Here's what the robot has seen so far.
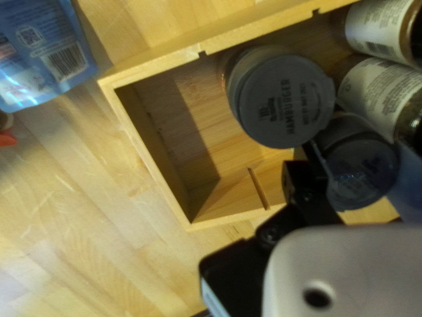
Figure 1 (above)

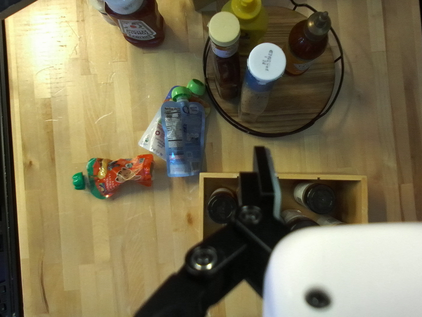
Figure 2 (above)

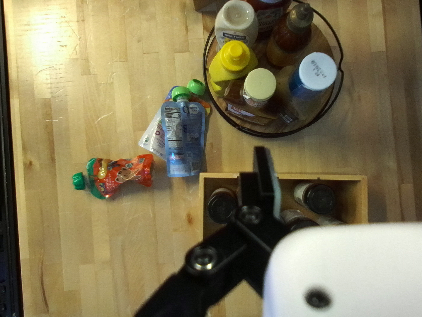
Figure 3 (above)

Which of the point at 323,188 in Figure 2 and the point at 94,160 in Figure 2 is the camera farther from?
The point at 94,160 in Figure 2.

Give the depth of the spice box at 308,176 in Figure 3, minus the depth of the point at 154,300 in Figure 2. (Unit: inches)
14.5 in.

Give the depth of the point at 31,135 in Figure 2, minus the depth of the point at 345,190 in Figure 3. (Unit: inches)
3.0 in.

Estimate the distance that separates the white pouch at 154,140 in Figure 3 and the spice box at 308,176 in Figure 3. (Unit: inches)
10.3 in.

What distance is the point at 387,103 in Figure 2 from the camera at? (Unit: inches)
21.6 in.

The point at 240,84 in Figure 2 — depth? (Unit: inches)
19.9 in.

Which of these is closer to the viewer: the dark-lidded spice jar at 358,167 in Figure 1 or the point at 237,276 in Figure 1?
The point at 237,276 in Figure 1.

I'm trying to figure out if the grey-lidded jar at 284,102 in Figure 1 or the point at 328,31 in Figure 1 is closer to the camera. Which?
The grey-lidded jar at 284,102 in Figure 1.

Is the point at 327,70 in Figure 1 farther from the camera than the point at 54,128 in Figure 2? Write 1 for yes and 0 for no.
0

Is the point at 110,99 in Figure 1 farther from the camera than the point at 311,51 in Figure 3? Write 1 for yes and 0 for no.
0

